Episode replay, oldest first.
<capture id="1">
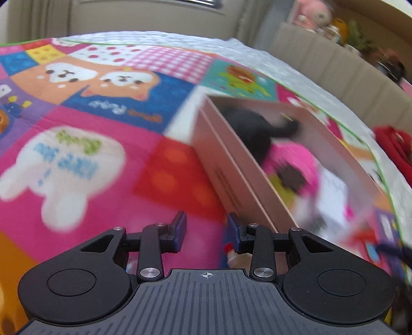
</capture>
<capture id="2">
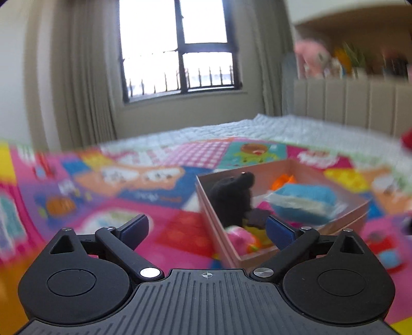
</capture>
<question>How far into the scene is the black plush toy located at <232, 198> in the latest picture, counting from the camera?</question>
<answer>0.254 m.</answer>
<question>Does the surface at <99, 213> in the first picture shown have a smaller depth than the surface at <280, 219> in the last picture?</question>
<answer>No.</answer>
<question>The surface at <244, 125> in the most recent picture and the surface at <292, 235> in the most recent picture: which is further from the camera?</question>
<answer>The surface at <244, 125> in the most recent picture.</answer>
